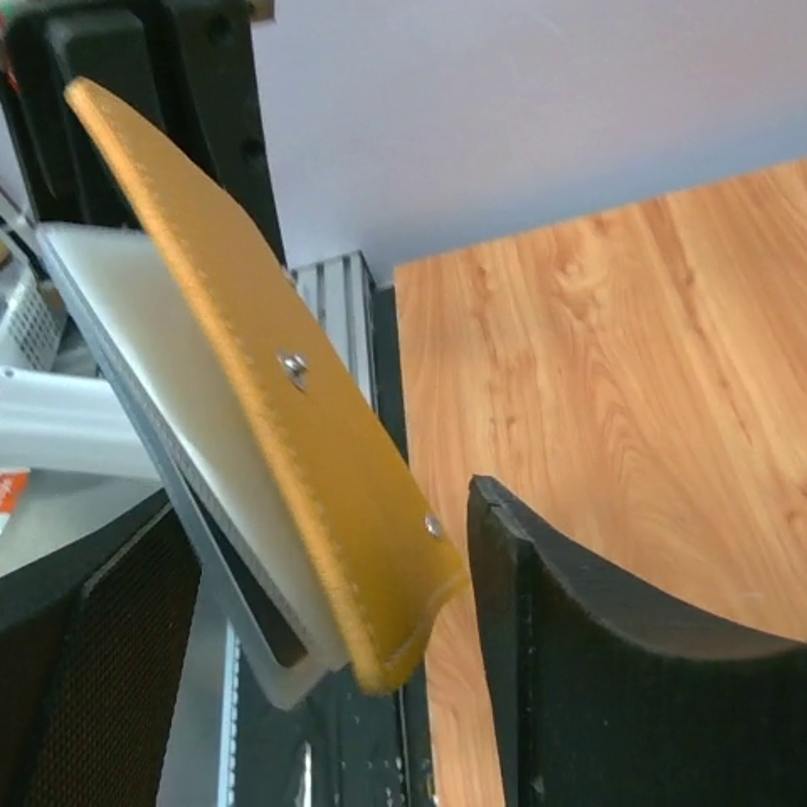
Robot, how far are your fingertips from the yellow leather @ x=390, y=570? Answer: approx. 4.2 cm
